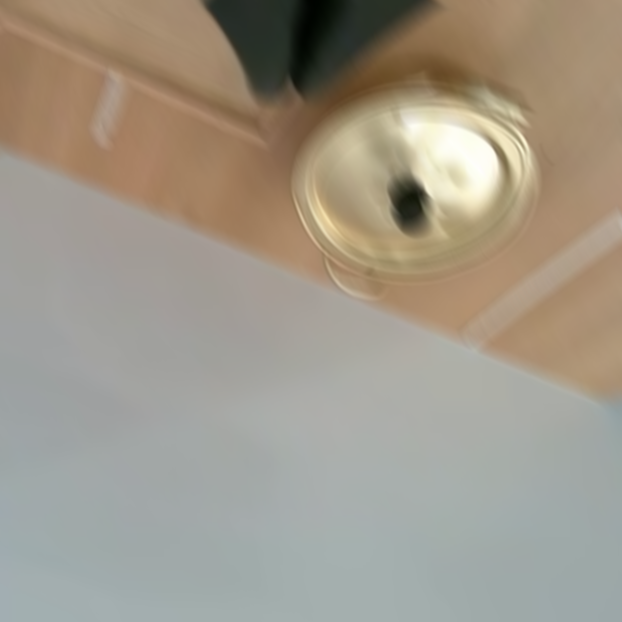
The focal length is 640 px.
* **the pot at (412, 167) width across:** 16.6 centimetres
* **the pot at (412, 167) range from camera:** 45.1 centimetres
